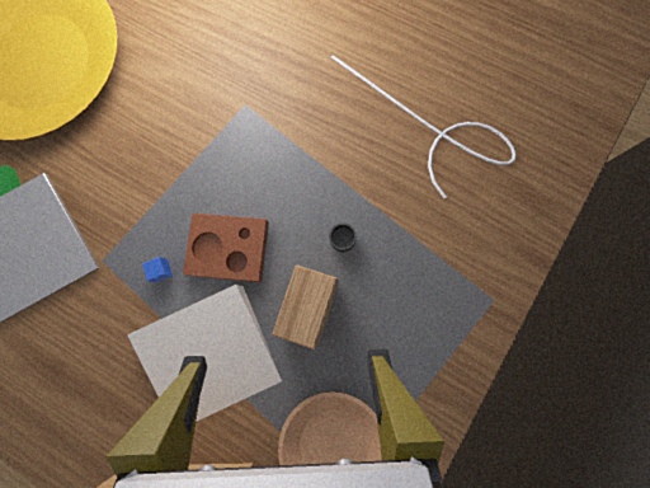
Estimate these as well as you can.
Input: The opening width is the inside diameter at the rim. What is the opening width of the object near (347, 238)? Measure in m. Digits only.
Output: 0.03
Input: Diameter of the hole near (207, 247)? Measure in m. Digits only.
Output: 0.04
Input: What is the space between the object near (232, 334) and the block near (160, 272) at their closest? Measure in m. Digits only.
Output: 0.05
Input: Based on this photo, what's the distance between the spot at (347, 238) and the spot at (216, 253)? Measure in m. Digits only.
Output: 0.16
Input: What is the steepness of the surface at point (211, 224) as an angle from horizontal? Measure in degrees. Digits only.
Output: 0
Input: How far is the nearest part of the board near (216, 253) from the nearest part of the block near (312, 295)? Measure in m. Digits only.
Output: 0.04
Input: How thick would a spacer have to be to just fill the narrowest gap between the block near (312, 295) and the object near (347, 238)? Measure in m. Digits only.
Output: 0.04
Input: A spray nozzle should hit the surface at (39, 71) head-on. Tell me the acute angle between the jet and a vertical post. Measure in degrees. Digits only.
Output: 0
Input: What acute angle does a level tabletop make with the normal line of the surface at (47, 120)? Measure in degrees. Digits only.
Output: 67
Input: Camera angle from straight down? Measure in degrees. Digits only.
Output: 11
